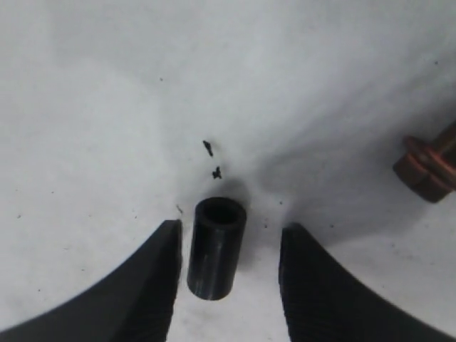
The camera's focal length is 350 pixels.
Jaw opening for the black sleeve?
0.7 inches
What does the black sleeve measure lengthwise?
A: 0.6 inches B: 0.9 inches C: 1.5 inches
C
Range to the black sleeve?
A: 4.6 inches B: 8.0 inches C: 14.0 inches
A
